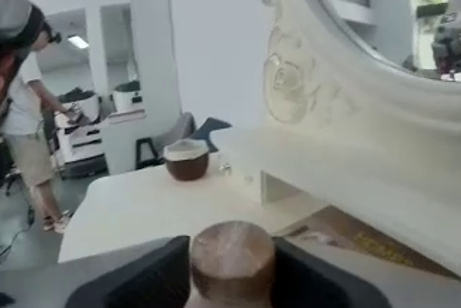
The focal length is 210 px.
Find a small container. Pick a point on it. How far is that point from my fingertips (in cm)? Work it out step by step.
Where the fingertips would meet: at (219, 228), depth ≈ 10.7 cm
Small container: at (183, 157), depth ≈ 42.5 cm
Ahead = object depth - fingertip depth = 42.5 - 10.7 = 31.8 cm
Right of the fingertips ≈ -9.3 cm
Down from the fingertips ≈ 0.6 cm
Straight-line distance = √(ahead² + right² + down²) = √(31.8² + (-9.3)² + 0.6²) = 33.1 cm
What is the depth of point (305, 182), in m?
0.229
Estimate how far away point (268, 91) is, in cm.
42.3
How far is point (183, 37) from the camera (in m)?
1.129
